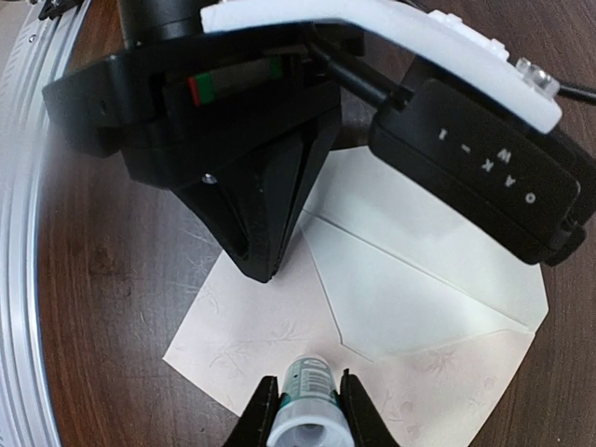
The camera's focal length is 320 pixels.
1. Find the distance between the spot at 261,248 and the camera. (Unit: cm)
about 11.4 centimetres
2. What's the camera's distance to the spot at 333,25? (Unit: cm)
about 9.1 centimetres
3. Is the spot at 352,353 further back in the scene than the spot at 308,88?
yes
